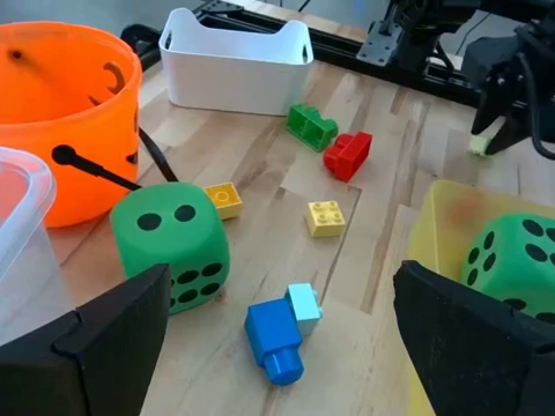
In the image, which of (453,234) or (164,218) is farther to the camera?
(453,234)

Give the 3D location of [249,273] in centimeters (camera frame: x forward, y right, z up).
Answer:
(34.9, -2.7, -6.1)

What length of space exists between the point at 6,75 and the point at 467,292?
16.75 inches

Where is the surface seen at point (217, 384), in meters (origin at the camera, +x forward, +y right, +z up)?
(0.279, -0.046, -0.134)

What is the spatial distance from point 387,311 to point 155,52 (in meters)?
0.50

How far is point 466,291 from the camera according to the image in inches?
3.39

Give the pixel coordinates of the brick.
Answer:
(481, 141)

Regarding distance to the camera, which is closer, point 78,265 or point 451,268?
point 78,265

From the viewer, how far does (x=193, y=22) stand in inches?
21.09

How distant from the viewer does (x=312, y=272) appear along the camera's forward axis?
1.187 feet

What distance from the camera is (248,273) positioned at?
13.74 inches

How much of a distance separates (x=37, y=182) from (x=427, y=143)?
484 mm

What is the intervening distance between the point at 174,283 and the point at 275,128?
29.5 cm

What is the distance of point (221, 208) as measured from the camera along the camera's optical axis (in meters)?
0.37

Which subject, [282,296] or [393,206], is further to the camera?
[393,206]

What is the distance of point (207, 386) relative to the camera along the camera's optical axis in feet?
0.91

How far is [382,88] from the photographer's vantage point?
2.045 feet

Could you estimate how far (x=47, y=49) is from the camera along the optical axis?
1.153 ft
